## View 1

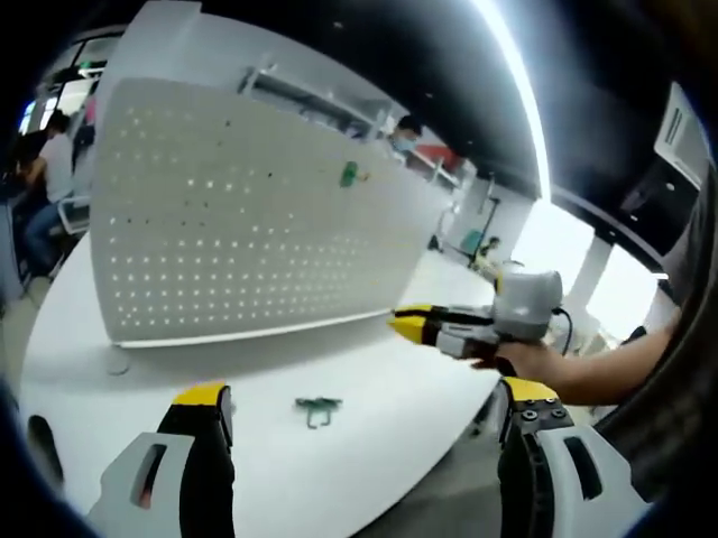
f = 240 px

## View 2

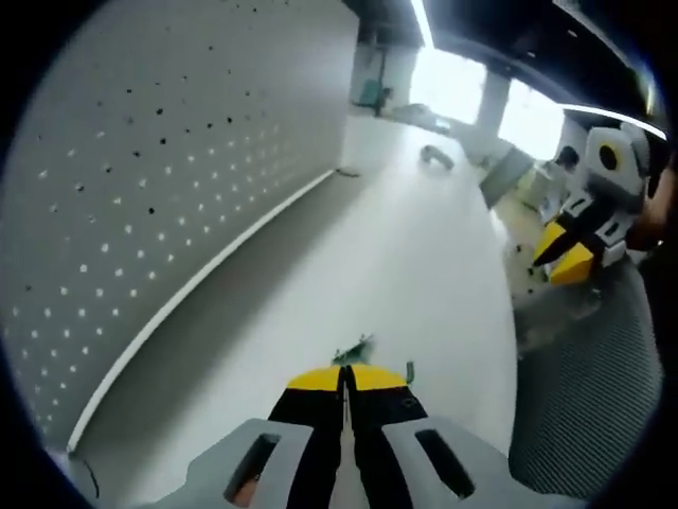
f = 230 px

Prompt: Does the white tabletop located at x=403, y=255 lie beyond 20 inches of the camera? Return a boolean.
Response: False

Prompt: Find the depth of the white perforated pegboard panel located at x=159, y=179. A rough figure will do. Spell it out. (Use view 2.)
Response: Five inches

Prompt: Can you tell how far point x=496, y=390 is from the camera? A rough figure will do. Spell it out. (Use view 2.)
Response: Six inches

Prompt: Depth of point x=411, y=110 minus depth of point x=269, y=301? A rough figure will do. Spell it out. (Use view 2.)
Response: One hundred nine inches

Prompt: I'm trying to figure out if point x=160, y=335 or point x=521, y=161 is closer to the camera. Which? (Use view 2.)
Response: Point x=160, y=335

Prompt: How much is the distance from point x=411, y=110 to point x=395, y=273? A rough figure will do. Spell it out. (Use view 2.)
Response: One hundred forty-nine inches

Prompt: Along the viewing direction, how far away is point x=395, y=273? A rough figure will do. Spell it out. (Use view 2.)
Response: Ten inches

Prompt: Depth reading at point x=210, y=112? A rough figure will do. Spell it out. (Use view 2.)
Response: Six inches

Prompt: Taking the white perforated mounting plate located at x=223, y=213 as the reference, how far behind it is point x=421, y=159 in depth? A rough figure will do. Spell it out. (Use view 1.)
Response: One hundred twenty-seven inches

